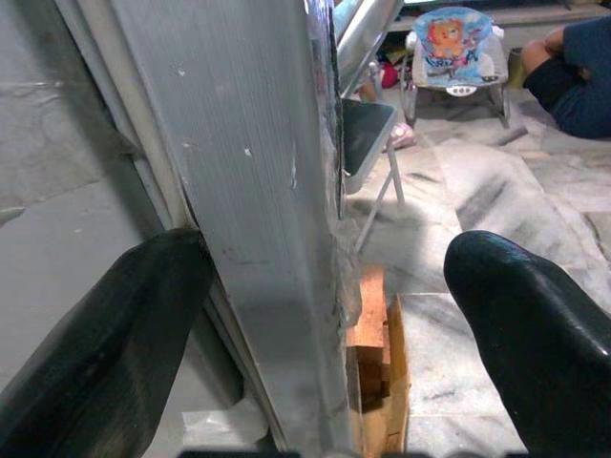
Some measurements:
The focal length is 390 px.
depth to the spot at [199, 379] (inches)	5
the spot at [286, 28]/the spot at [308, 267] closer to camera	spot at [286, 28]
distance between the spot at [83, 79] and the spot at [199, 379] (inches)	4
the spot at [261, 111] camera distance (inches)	3
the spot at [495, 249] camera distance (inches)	3
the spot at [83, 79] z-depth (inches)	3
